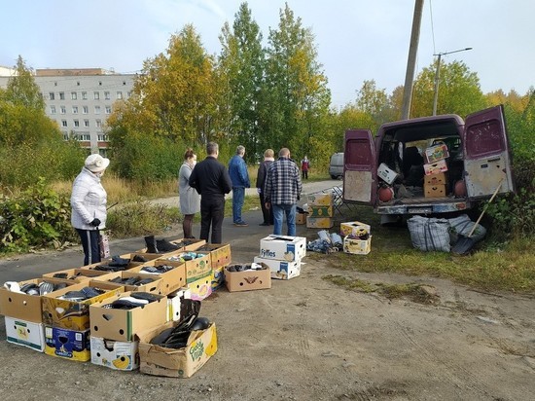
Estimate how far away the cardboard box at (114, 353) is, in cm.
332.2
